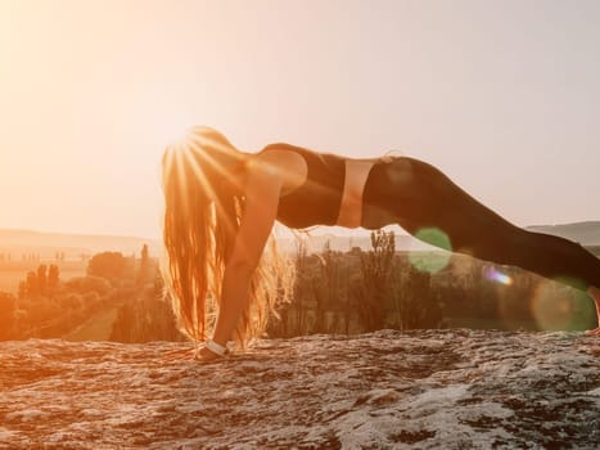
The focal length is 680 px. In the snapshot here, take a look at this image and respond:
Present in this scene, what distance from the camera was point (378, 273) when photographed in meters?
25.1

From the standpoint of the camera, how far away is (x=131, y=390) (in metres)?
2.54

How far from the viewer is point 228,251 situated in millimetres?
3986

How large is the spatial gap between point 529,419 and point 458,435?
20cm

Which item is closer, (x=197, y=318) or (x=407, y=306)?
(x=197, y=318)

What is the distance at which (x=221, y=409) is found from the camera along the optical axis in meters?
2.14

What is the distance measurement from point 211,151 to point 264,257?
811mm

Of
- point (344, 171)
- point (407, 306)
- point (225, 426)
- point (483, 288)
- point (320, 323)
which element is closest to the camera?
point (225, 426)

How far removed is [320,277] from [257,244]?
37369 millimetres

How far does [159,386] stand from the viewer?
8.43 feet

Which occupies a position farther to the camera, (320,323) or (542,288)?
(542,288)

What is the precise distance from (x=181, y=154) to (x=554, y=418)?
2733 millimetres

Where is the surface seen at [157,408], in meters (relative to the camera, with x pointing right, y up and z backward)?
(-0.46, -0.59, -2.19)

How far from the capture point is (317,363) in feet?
9.12

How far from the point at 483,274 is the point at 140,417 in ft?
229

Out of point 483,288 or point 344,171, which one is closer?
point 344,171

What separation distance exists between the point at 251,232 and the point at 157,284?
3942 cm

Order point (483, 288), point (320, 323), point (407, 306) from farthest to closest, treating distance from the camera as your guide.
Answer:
point (483, 288) → point (320, 323) → point (407, 306)

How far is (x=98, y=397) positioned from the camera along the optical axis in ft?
7.94

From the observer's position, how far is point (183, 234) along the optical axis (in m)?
3.91

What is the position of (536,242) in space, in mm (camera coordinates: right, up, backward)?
(1342, -99, -3778)

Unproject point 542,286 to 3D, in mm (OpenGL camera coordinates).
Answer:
(23008, -5785, -63036)

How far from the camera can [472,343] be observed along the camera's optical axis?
10.6ft
